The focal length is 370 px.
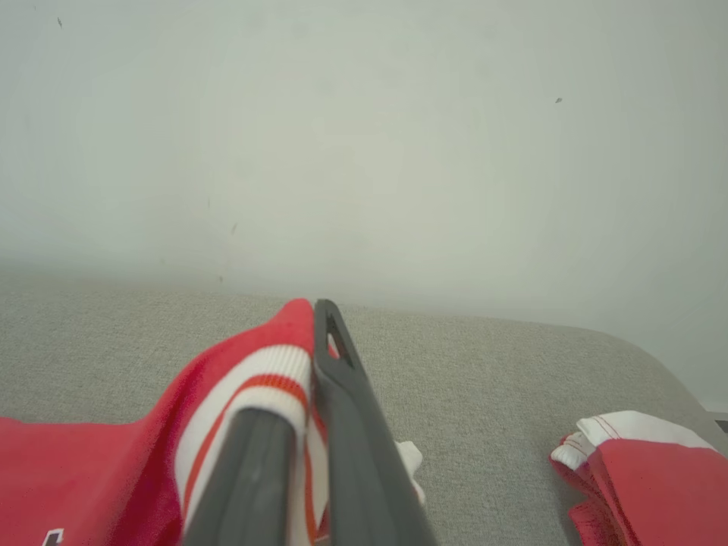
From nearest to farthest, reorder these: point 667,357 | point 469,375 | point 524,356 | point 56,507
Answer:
point 56,507 < point 469,375 < point 524,356 < point 667,357

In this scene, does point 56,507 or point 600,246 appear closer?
point 56,507

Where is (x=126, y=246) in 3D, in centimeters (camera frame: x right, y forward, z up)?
(-35.9, 52.3, 4.1)

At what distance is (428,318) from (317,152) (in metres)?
0.244

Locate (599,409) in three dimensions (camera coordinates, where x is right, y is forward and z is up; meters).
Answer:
(0.197, 0.317, -0.115)

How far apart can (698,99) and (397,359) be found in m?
0.450

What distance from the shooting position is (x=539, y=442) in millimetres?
275

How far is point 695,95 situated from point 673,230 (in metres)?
0.168

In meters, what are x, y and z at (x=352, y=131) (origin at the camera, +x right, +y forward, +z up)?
(-0.015, 0.456, 0.170)

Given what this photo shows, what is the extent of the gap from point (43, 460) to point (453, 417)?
277 millimetres

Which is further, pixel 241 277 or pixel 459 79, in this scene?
pixel 241 277

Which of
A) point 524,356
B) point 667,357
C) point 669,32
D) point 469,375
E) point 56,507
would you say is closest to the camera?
point 56,507

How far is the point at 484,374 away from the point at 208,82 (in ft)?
1.429

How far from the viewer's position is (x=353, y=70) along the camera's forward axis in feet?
1.392

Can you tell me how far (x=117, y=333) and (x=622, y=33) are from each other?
59.1cm

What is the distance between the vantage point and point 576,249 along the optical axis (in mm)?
534

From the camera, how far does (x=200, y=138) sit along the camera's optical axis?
17.87 inches

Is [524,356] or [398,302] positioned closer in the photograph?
[524,356]

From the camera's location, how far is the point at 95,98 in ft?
1.401

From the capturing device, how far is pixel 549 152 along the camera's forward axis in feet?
1.546

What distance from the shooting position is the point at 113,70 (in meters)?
0.415

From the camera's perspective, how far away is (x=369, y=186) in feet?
1.600

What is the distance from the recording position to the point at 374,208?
502 mm
